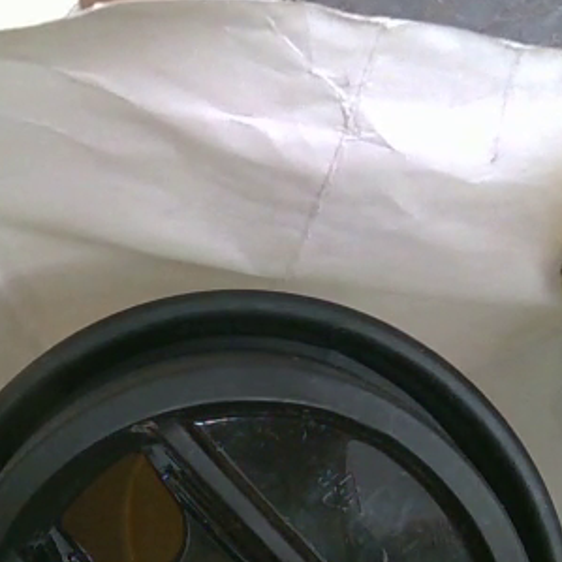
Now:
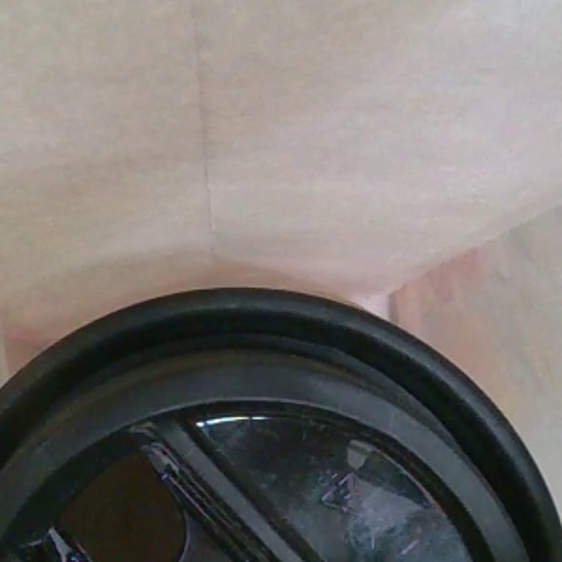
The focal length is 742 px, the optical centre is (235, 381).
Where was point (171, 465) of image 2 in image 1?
moved
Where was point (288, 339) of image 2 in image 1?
moved
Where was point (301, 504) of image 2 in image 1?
moved
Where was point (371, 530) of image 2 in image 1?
moved
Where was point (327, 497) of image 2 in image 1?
moved
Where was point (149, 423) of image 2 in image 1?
moved
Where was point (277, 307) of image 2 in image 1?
moved
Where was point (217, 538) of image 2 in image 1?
moved
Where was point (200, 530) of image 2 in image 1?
moved
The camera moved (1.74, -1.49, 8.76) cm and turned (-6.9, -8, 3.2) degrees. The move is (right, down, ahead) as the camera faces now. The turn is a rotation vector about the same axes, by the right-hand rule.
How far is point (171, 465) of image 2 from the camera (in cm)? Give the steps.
In image 1: it moved, so can't triangulate
Estimated depth: about 8.3 cm
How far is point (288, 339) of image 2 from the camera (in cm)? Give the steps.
In image 1: it moved, so can't triangulate
Estimated depth: about 9.6 cm
